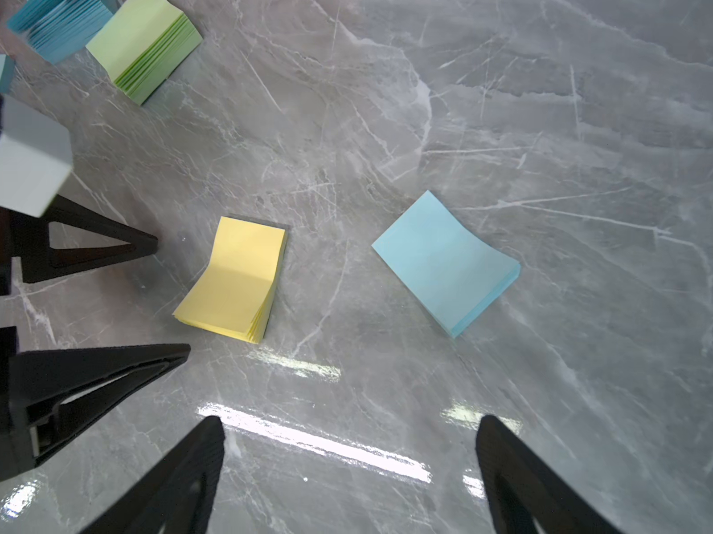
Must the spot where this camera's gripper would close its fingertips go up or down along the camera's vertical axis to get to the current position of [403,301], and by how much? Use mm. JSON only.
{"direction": "up", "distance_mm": 27}

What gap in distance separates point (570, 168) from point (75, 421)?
322 mm

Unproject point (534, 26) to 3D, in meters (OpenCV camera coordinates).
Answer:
(0.127, -0.160, 0.212)

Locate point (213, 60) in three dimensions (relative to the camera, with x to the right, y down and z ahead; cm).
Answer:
(-12.0, -16.2, 24.6)

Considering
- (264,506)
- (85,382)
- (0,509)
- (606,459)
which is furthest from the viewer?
(0,509)

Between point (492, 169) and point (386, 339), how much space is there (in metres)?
0.131

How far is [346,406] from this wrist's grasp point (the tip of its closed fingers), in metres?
0.113

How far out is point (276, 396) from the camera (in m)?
0.209

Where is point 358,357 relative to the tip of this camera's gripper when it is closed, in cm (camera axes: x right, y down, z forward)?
(0.3, 0.8, 10.9)

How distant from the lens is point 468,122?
212 millimetres

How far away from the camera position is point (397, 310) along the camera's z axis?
8.06 inches

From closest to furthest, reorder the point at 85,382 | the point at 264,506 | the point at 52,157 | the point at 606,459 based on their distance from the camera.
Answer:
the point at 52,157 → the point at 85,382 → the point at 606,459 → the point at 264,506

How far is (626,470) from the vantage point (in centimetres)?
17.8

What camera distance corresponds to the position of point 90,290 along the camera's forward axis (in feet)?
0.780

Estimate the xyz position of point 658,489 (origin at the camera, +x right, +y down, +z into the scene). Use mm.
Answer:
(170, 117, 175)

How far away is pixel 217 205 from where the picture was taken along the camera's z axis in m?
0.231

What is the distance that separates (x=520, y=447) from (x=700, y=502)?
0.190 m

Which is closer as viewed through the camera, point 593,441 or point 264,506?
point 593,441

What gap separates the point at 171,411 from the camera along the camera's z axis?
218mm

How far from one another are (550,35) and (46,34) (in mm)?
408

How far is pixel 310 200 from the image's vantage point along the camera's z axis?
221mm

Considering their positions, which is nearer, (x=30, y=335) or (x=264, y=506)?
(x=264, y=506)

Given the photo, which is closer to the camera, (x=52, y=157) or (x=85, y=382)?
(x=52, y=157)

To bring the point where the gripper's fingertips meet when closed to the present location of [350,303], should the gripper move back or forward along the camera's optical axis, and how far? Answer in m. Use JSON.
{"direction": "forward", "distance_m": 0.113}

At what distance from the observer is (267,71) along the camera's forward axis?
0.238 m

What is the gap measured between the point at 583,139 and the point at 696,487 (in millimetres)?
198

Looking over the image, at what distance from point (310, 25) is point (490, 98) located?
15.2 cm
